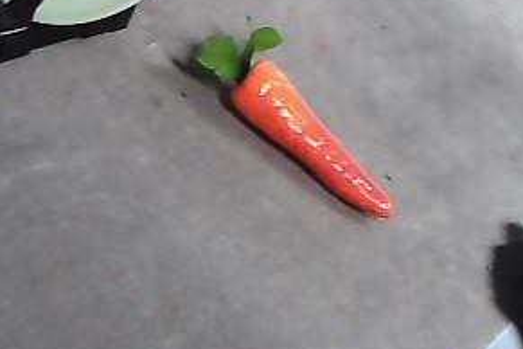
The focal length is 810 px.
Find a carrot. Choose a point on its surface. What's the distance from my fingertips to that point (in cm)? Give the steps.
Where the fingertips would meet: pixel (228, 254), depth ~ 13.3 cm
Carrot: pixel (265, 96), depth ~ 55.6 cm
Forward = object depth - fingertip depth = 55.6 - 13.3 = 42.3 cm
Right of the fingertips ~ 2.5 cm
Down from the fingertips ~ -2.2 cm
Straight-line distance = sqrt(forward**2 + right**2 + down**2) = sqrt(42.3**2 + 2.5**2 + (-2.2)**2) = 42.4 cm
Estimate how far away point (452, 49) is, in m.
0.758
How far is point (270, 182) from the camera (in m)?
0.546
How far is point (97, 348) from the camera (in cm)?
41.5
